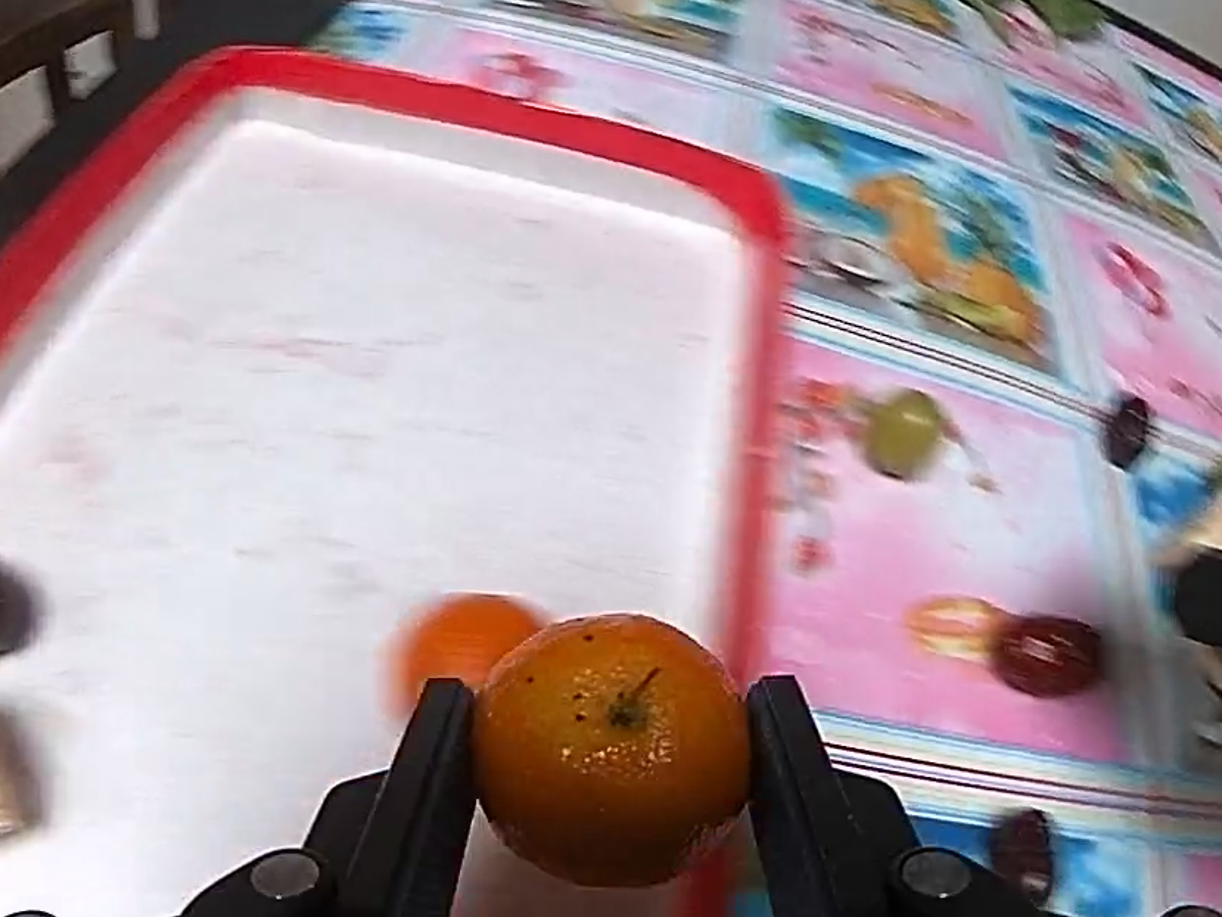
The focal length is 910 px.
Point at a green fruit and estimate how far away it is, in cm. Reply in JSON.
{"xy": [902, 429], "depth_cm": 24.6}
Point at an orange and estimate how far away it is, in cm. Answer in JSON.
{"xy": [608, 729], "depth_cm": 10.1}
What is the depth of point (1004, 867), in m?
0.18
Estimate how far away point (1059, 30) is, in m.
0.56
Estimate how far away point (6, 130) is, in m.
1.25
